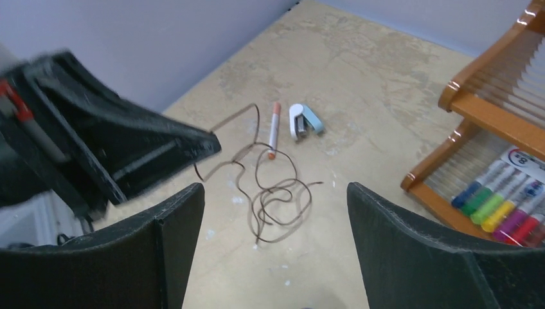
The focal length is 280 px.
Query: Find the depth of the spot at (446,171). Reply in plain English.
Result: The distance from the camera to the spot at (446,171) is 37.9 cm.
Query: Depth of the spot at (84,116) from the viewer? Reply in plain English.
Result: The spot at (84,116) sits 17.0 cm from the camera.
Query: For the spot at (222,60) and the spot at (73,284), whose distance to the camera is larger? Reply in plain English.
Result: In this photo, of the spot at (222,60) and the spot at (73,284), the more distant one is the spot at (222,60).
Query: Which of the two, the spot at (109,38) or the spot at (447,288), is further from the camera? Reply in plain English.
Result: Of the spot at (109,38) and the spot at (447,288), the camera is farther from the spot at (109,38).
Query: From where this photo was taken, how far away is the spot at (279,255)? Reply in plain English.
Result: The spot at (279,255) is at a depth of 40.1 cm.
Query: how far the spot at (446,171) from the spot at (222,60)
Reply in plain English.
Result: A string stretched from the spot at (446,171) to the spot at (222,60) would measure 57.8 cm.
